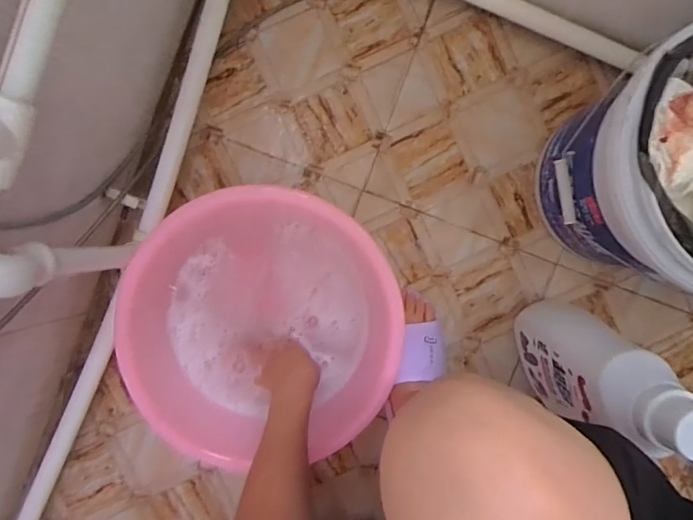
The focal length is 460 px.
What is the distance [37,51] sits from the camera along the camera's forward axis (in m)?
0.331

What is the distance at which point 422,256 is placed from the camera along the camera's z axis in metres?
0.656

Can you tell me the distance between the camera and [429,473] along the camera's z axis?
22.6 cm

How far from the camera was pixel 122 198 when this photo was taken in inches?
21.92

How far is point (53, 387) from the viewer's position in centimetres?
61.9

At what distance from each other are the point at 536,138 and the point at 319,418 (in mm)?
494

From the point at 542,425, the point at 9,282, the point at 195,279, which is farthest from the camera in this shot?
the point at 195,279

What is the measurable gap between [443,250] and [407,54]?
0.279 metres

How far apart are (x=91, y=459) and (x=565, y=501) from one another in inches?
25.67

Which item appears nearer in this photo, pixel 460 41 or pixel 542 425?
pixel 542 425

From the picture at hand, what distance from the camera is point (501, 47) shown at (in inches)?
25.26

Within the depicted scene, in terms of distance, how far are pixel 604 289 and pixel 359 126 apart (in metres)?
0.424

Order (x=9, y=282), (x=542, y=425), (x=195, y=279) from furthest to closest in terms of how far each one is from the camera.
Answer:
(x=195, y=279)
(x=9, y=282)
(x=542, y=425)

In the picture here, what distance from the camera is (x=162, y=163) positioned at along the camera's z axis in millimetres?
579

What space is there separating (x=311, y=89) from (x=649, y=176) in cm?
42.9

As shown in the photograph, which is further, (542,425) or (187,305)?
(187,305)

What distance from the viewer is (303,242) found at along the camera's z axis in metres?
0.623

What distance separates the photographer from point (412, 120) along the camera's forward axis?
0.647 m

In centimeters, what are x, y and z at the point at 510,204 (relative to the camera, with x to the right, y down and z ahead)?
(23.6, -7.9, 65.8)

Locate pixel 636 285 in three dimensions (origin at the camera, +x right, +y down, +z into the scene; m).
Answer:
(0.418, 0.037, 0.663)

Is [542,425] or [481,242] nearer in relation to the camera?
[542,425]

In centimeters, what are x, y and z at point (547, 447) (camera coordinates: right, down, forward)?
(10.3, 9.6, 23.4)

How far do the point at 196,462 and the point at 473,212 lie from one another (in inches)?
20.83
